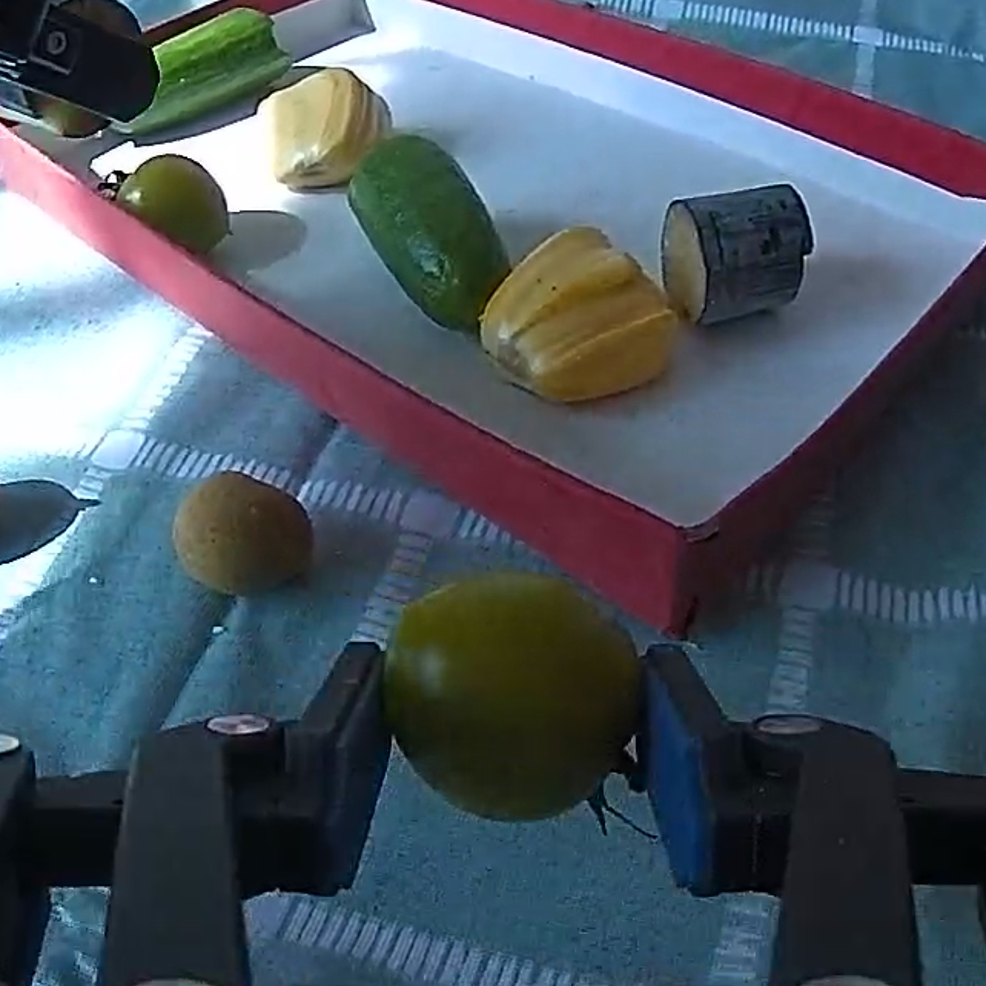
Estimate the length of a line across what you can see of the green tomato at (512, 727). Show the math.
True size ~ 3.0 cm
Edge pixels: (512, 570), (512, 822)
Size in pixels = 822 - 570 = 252 px
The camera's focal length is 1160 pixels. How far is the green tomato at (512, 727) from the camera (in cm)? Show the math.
Depth = focal length * true size / size in pixels = 1160 * 3.0 / 252 = 13.8 cm
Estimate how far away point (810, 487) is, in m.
0.257
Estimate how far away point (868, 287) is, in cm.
32.8
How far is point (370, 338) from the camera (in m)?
0.321
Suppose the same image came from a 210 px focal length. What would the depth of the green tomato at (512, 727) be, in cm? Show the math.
Depth = focal length * true size / size in pixels = 210 * 3.0 / 252 = 2.5 cm
